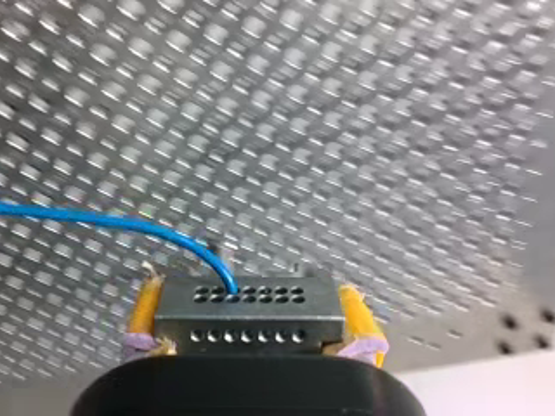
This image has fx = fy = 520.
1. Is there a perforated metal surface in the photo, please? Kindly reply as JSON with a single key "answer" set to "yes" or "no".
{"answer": "yes"}
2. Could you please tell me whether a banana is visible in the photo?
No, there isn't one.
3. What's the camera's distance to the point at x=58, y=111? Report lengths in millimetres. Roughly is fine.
286 millimeters
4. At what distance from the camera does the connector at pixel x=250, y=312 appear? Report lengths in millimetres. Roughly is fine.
113 millimeters
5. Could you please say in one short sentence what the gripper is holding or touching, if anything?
The gripper is holding a grey block with rows of small holes.
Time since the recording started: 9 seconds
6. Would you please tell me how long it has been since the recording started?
9 seconds
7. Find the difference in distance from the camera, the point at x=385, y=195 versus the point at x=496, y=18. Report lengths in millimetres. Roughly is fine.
52 millimeters
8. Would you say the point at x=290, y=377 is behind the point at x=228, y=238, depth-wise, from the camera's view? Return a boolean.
False
